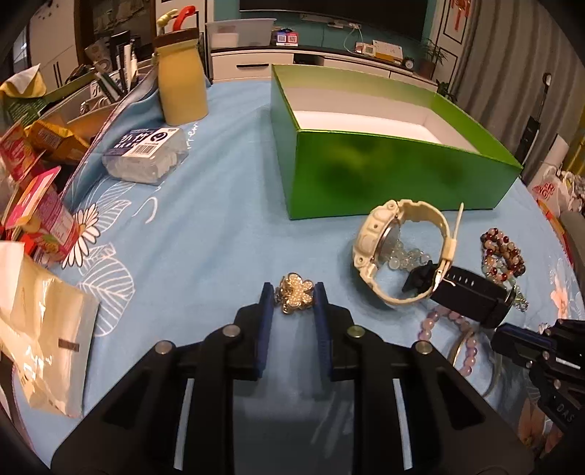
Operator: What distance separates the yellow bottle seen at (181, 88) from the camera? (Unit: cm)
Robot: The camera sees the yellow bottle seen at (181, 88) at a depth of 22.2 cm.
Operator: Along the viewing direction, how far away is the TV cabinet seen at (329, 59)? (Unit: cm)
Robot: The picture puts the TV cabinet seen at (329, 59) at a depth of 132.2 cm.
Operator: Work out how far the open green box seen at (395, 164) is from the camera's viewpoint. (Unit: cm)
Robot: The open green box seen at (395, 164) is at a depth of 13.3 cm.
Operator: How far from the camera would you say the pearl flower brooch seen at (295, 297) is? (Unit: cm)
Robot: Judging by eye, the pearl flower brooch seen at (295, 297) is 12.2 cm from the camera.
